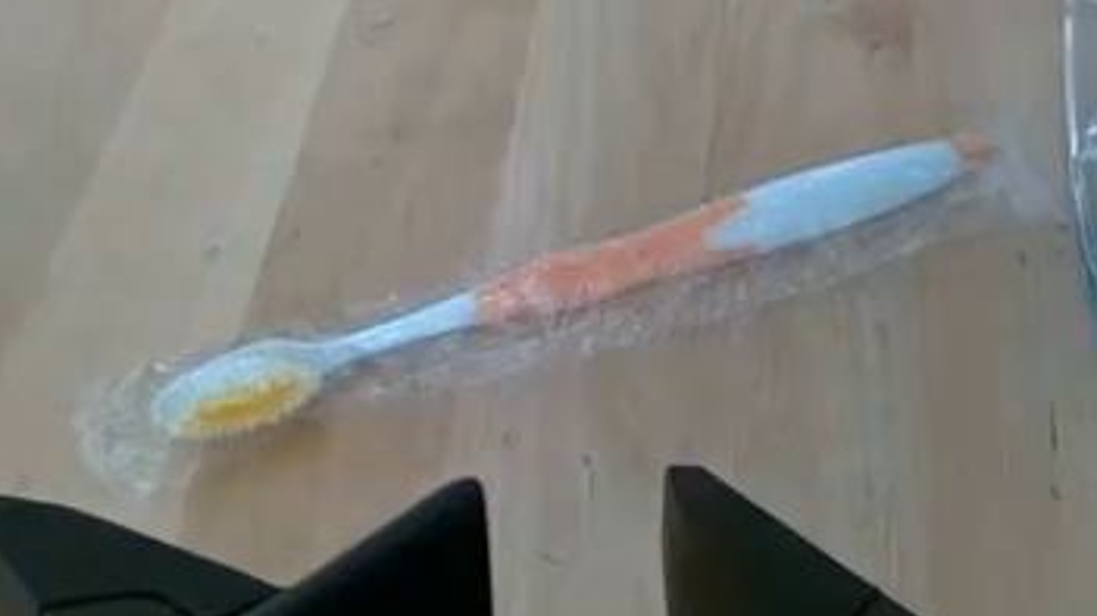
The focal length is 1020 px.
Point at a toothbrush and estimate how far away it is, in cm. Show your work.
Pixel: (260, 379)
Endpoints: (153, 420), (976, 140)
Span in the image = sqrt((976 - 153)**2 + (420 - 140)**2) = 869 px
True span ~ 19.4 cm
Depth = focal length * true span / span in the image = 1020 * 19.4 / 869 = 22.8 cm
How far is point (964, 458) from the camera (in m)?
0.200
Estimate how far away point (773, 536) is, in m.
0.086
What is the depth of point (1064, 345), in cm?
21.1
